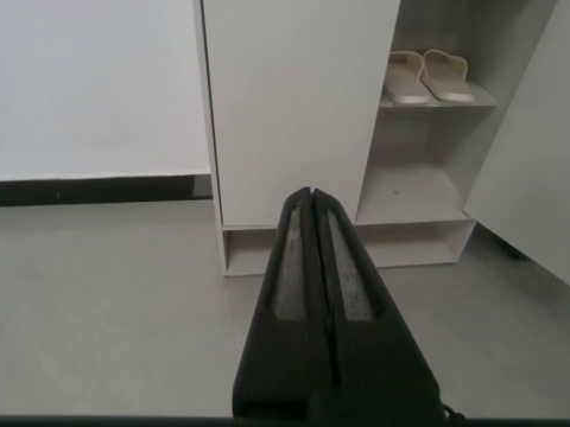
In this picture, how far from the camera is the spot at pixel [240, 20] in centimeters?
=> 49.9
Tell me if the spot at pixel [348, 67] is beyond 20 centimetres from the camera. True or false?
=> true
how far between the spot at pixel [240, 20] and the spot at pixel [137, 384]
[centimeters]
=> 63.4
I want to know how far the spot at pixel [30, 94] is from the camera. [centimeters]
=> 82.3
What distance is the spot at pixel [137, 384] from the camera at in centimeters?
=> 69.9
